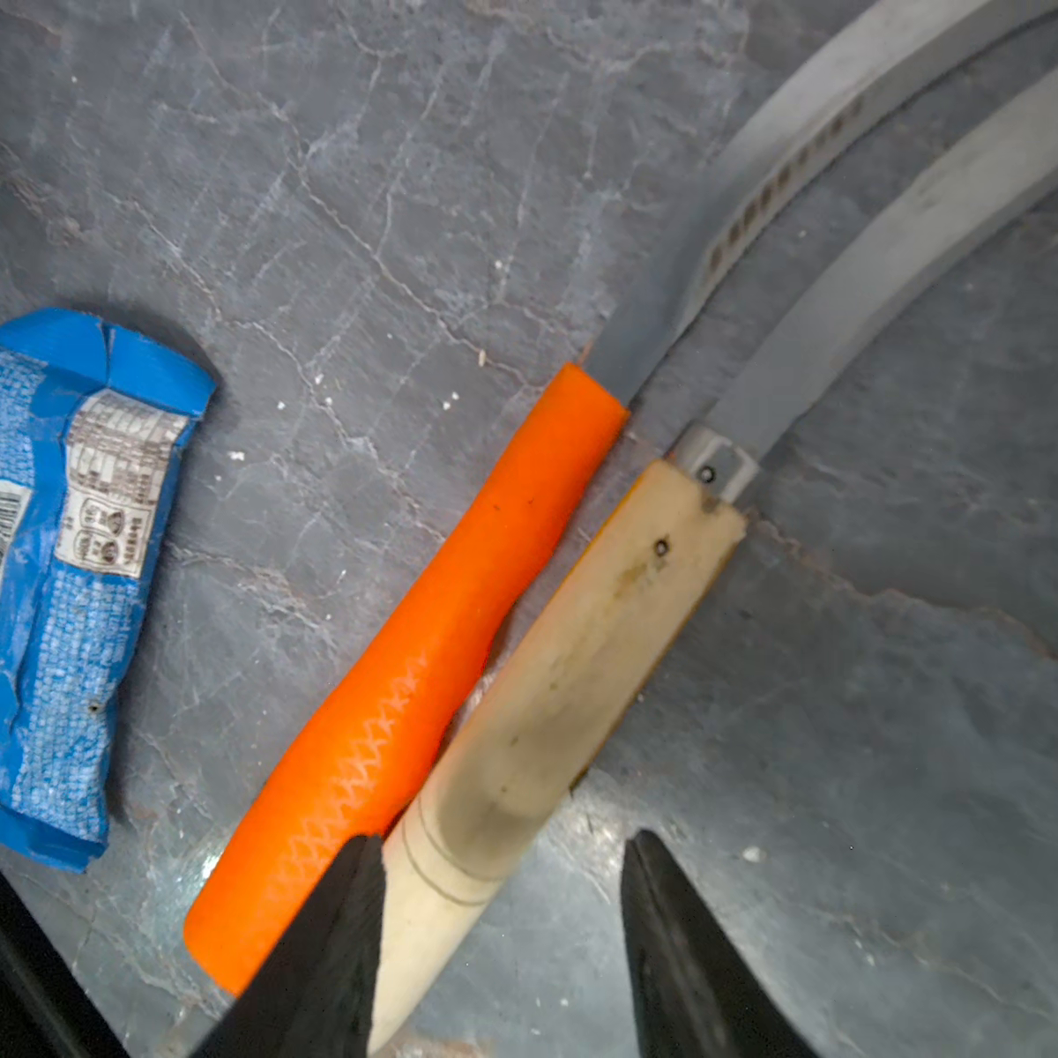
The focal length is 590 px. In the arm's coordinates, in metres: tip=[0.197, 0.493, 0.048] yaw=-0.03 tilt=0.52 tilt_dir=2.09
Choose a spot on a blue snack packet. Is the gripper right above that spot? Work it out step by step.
Blue snack packet: pixel (59, 584)
Where the gripper would land: (528, 824)
Error right in the image: about -0.116 m
Error up in the image: about 0.037 m
Image right, in the arm's axes = (cos(yaw), sin(yaw)) = (cos(-0.03), sin(-0.03)) = (1.000, -0.030)
Image up, in the arm's axes = (-sin(yaw), cos(yaw)) = (0.030, 1.000)
Move = error right * image right + error up * image up = -0.116 * (1.000, -0.030) + 0.037 * (0.030, 1.000) = (-0.115, 0.040) m
Target = tip + move = (0.197, 0.493) + (-0.115, 0.040) = (0.082, 0.533) m
Distance to move = sqrt((-0.115)^2 + 0.040^2) = 0.122 m
Lined up (within 0.02 m)? 0.122 >= 0.02, so no
